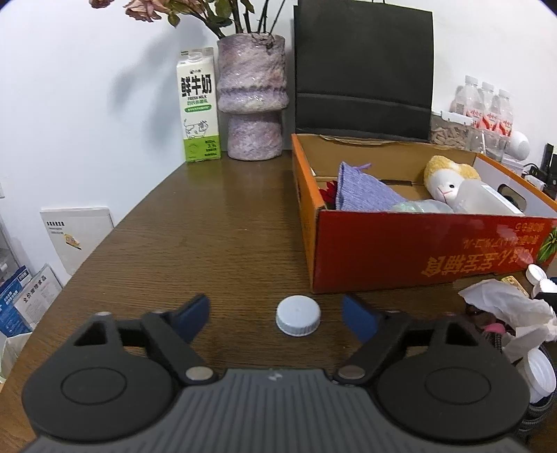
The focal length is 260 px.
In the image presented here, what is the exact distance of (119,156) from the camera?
0.607 meters

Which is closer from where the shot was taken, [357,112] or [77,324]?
[77,324]

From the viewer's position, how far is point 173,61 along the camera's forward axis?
0.471 m

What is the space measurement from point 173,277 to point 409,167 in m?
0.361

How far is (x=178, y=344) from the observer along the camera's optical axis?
0.072 meters

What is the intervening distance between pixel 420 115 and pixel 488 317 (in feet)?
1.297

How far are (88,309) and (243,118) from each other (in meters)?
0.394

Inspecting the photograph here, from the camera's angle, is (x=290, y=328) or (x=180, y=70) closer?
(x=290, y=328)

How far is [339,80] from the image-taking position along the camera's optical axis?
0.388 m

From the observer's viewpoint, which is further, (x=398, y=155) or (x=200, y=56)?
(x=200, y=56)

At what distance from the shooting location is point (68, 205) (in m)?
0.707

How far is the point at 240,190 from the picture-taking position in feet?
1.191

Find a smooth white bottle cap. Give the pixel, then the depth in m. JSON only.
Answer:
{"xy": [297, 315], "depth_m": 0.164}

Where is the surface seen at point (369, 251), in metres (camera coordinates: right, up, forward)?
(0.062, -0.011, 0.166)

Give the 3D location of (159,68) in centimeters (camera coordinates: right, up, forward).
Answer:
(-27.8, 39.2, 47.9)

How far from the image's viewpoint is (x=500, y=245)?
0.164 metres

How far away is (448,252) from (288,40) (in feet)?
1.668

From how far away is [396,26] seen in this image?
31.4 cm
